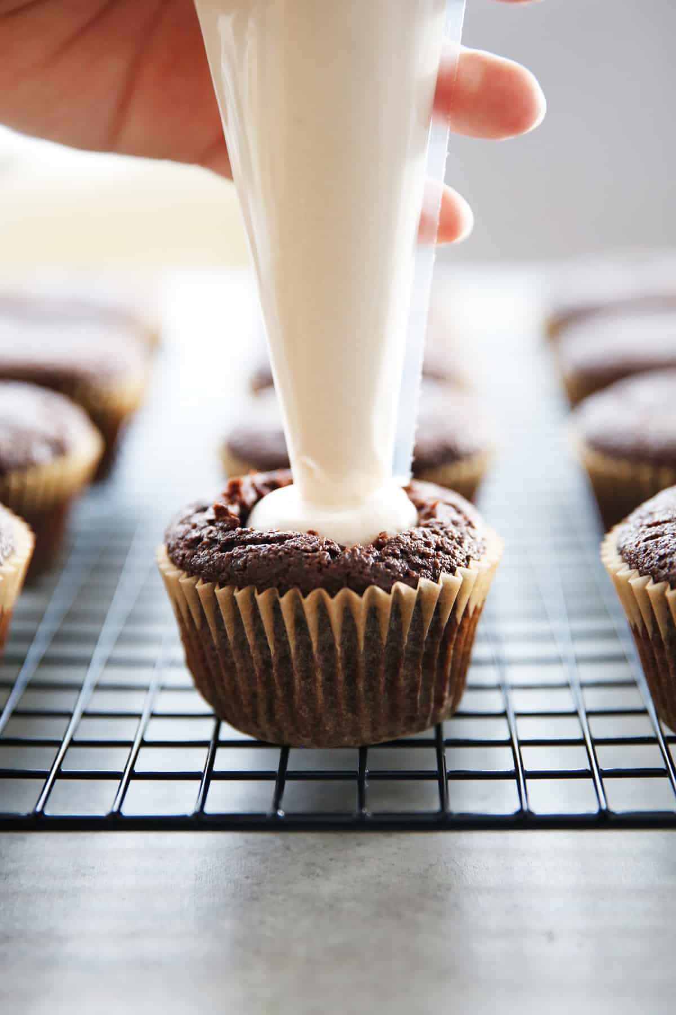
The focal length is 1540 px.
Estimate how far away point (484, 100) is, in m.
0.317
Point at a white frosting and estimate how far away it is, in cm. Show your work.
Location: (336, 517)
Endpoints: (250, 515), (417, 515)
Span in pixels = 417 − 250 = 167 px
Real span ≈ 3.3 cm
Distance = focal length × real span ÷ span in pixels = 1540 × 3.3 ÷ 167 = 30.4 cm
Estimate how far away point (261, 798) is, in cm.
31.2
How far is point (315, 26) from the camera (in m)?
0.268
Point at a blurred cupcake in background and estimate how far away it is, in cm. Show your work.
Location: (434, 451)
Endpoints: (223, 441), (493, 438)
Span in pixels = √((493 − 223)² + (441 − 438)²) = 270 px
Real span ≈ 7.3 cm
Distance = focal length × real span ÷ span in pixels = 1540 × 7.3 ÷ 270 = 41.6 cm
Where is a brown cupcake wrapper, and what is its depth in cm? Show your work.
Location: (330, 654)
Endpoints: (187, 657), (470, 648)
Span in pixels = √((470 − 187)² + (657 − 648)²) = 283 px
Real span ≈ 5.7 cm
Distance = focal length × real span ÷ span in pixels = 1540 × 5.7 ÷ 283 = 31.0 cm
